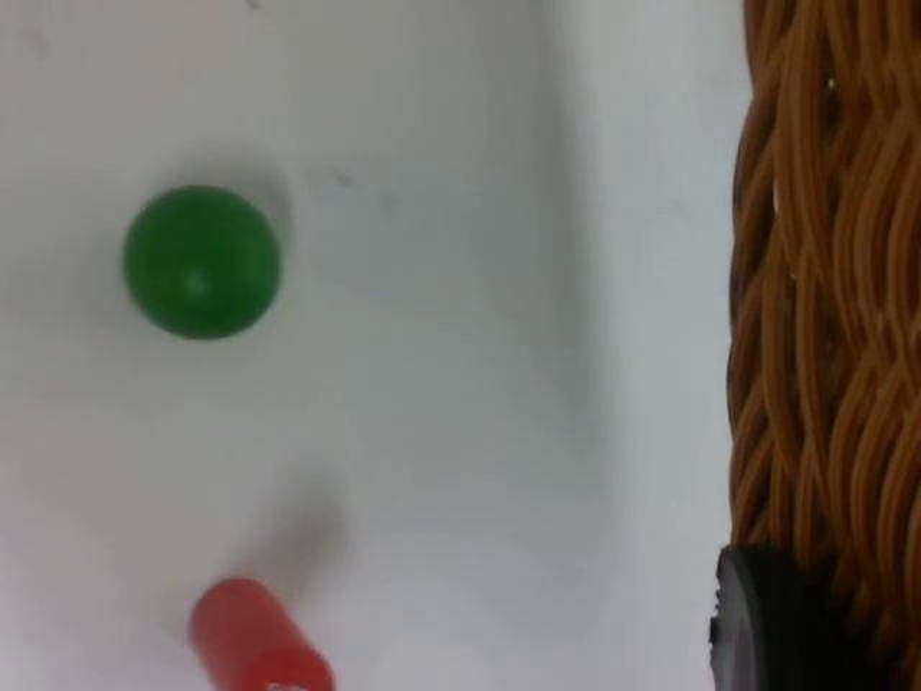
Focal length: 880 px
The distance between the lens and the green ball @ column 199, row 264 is 0.246 meters.
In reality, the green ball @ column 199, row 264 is 0.044 meters wide.
